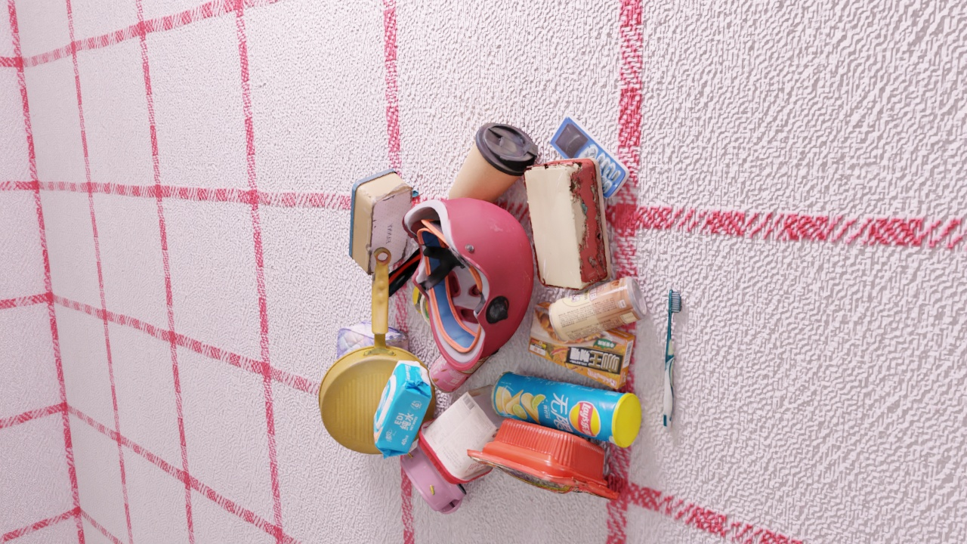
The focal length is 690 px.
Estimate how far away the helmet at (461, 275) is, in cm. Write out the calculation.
Edges: (467, 198), (467, 374)
Actual span ≈ 24.7 cm
Span in pixels = 374 - 198 = 176 px
Depth = focal length · actual span / span in pixels = 690 · 24.7 / 176 = 96.8 cm
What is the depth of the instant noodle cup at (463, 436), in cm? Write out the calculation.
Edges: (419, 448), (493, 388)
Actual span ≈ 14.9 cm
Span in pixels = √((493 - 419)² + (448 - 388)²) = 95 px
Depth = focal length · actual span / span in pixels = 690 · 14.9 / 95 = 108.2 cm
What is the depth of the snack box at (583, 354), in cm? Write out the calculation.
Edges: (531, 327), (629, 364)
Actual span ≈ 14.7 cm
Span in pixels = √((629 - 531)² + (364 - 327)²) = 105 px
Depth = focal length · actual span / span in pixels = 690 · 14.7 / 105 = 96.6 cm
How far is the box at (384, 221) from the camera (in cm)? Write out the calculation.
Edges: (388, 170), (391, 270)
Actual span ≈ 16.4 cm
Span in pixels = √((391 - 388)² + (270 - 170)²) = 100 px
Depth = focal length · actual span / span in pixels = 690 · 16.4 / 100 = 113.2 cm
